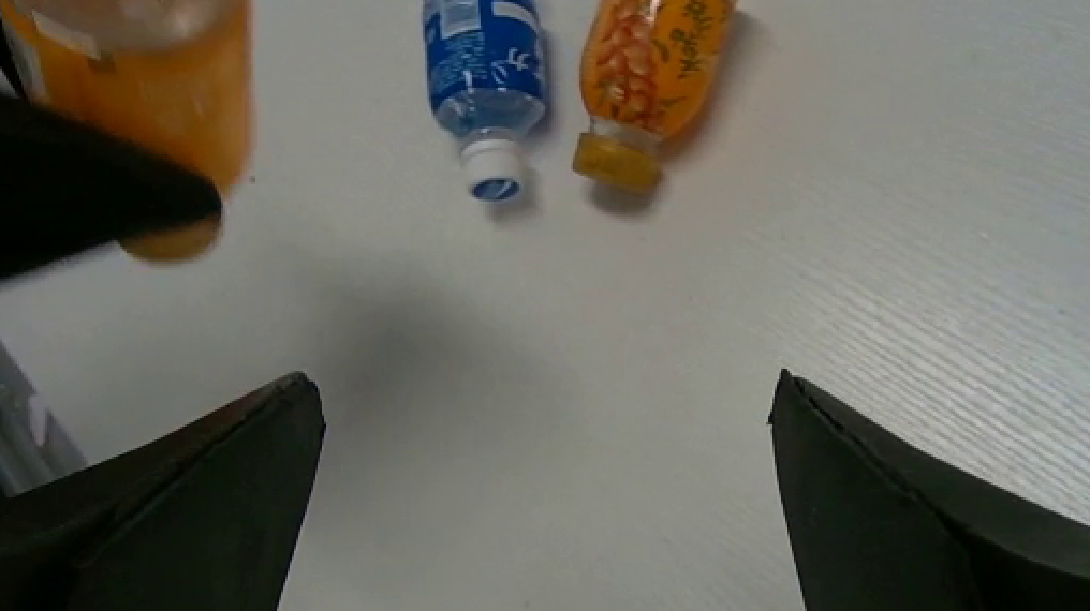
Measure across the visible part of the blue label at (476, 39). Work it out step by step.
Actual size ≈ 5.9 cm
Edges: (426, 45), (539, 33)
Apparent size = √((539 - 426)² + (45 - 33)²) = 114 px
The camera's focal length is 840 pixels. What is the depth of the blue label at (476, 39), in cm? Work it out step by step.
Depth = focal length · actual size / apparent size = 840 · 5.9 / 114 = 43.5 cm
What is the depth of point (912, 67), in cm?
38.8
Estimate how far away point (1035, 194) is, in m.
0.349
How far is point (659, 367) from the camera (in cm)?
39.3
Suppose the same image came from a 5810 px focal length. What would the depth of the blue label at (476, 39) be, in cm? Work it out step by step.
Depth = focal length · actual size / apparent size = 5810 · 5.9 / 114 = 300.7 cm
